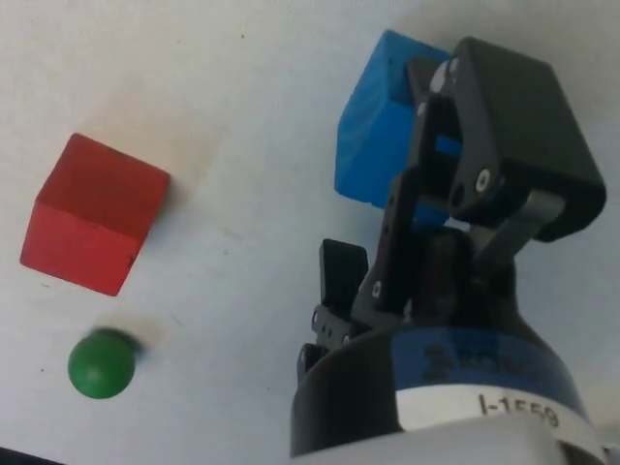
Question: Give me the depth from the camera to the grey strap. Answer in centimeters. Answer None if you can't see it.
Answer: None

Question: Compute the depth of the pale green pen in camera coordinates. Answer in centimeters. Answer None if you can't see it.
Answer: None

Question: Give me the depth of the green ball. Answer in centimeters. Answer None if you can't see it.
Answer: 38.5

